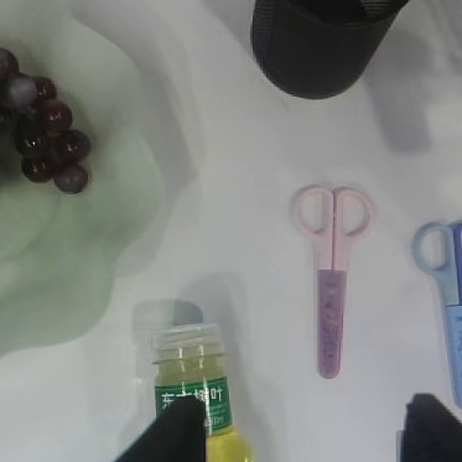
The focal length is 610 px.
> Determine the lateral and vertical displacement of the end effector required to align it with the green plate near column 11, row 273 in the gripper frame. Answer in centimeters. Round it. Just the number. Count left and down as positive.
[17, 5]
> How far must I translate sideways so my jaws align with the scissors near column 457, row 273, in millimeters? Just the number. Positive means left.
-103
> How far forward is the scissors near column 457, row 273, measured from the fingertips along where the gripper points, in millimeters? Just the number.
273
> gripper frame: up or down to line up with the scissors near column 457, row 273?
down
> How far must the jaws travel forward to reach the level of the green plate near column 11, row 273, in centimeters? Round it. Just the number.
24
